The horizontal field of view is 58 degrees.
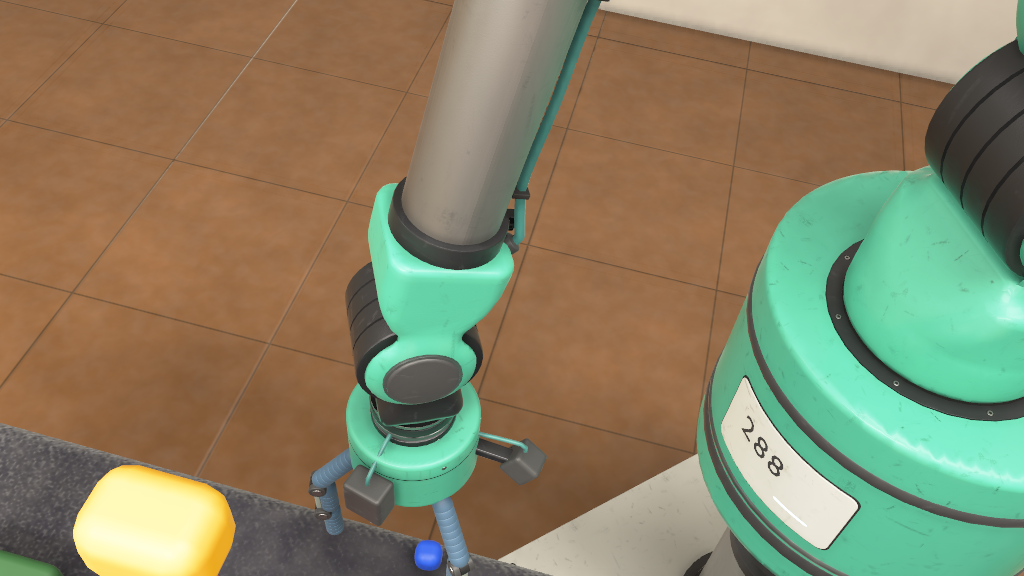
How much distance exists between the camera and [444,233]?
50.2 cm

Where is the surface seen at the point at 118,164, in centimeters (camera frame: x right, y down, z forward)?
(-95.6, -30.0, 222.2)

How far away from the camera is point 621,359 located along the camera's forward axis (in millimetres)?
1961

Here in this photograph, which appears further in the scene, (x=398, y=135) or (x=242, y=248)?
(x=398, y=135)

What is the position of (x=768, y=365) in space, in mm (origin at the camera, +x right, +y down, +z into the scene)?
(214, 65, 764)

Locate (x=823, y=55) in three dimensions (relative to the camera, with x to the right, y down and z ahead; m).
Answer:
(0.942, -0.703, 2.767)

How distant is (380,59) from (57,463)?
185.8cm

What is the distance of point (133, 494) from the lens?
1.562 ft

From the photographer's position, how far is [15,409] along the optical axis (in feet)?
5.785

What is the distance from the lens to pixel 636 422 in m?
1.859

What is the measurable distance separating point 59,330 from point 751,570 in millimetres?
1488

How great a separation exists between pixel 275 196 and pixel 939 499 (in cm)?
179.0

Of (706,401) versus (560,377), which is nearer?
(706,401)

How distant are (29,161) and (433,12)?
1198 millimetres

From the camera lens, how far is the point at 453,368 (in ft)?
1.874

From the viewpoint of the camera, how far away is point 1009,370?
2.174 ft

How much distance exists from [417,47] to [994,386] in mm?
2192

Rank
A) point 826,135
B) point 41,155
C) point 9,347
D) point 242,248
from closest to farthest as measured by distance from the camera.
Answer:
point 9,347, point 242,248, point 41,155, point 826,135

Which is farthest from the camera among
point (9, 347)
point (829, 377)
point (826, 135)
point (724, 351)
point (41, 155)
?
point (826, 135)

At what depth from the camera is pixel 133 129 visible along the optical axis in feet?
7.572

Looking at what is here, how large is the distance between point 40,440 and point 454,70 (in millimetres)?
719

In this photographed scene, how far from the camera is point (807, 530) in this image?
0.795 meters
